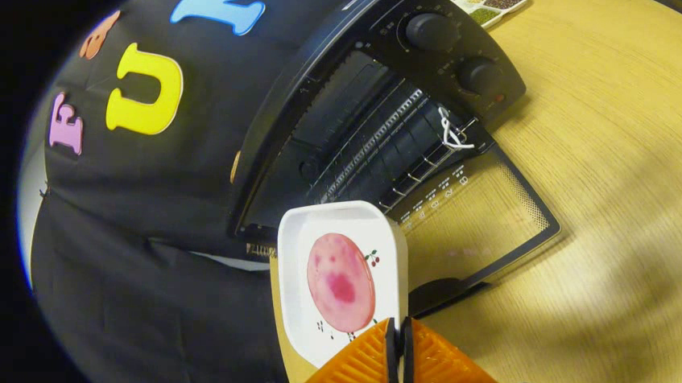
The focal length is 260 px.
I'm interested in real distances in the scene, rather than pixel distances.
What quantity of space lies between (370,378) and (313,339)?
0.145 meters

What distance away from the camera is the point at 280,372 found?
0.673 m

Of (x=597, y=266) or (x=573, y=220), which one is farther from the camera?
(x=573, y=220)

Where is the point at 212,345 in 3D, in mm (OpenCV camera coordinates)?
(-464, 534, 647)

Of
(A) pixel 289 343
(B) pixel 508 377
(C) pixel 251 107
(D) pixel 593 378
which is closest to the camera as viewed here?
(D) pixel 593 378

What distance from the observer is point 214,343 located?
2.155 feet

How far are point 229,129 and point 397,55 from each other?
25.81 inches

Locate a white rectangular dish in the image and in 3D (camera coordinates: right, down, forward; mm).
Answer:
(299, 244), at (-38, 52, 228)

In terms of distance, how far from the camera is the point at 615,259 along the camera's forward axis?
10.5 cm

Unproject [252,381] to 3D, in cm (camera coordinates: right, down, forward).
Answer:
(-34.8, 67.2, 60.7)

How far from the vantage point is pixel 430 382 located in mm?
67

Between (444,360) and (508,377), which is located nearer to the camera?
(444,360)

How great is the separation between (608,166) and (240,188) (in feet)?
1.093

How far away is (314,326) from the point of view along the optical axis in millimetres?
201

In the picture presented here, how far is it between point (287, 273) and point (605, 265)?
0.265 m

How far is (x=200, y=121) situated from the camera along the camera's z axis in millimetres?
669

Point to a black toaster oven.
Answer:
(384, 81)

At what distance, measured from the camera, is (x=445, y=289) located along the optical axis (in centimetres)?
18.5

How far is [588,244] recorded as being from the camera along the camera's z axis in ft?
0.425

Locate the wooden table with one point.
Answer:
(649,163)
